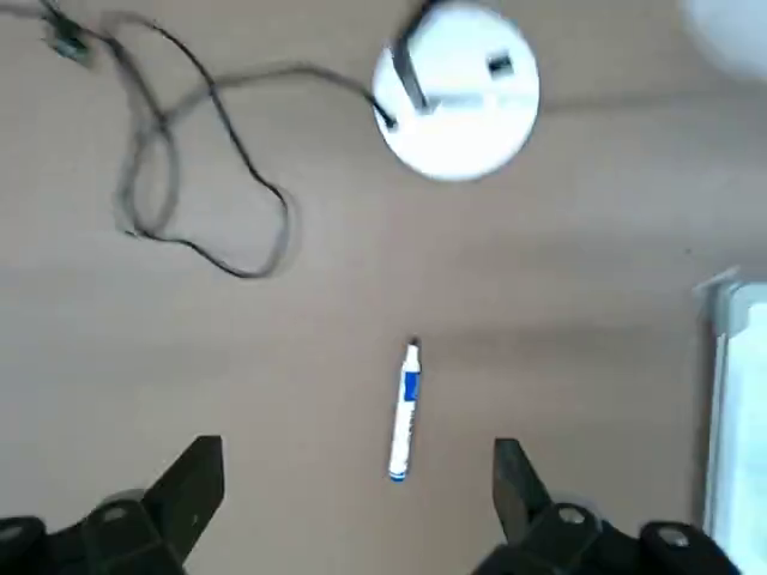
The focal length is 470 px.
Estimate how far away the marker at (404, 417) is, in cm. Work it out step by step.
Actual size ~ 13.6 cm
Endpoints: (396, 481), (415, 338)
Apparent size = sqrt((415 - 396)**2 + (481 - 338)**2) = 144 px
Distance from the camera = focal length * actual size / apparent size = 470 * 13.6 / 144 = 44.4 cm
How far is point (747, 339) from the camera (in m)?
0.401
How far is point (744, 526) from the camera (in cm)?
41.8
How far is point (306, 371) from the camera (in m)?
0.450
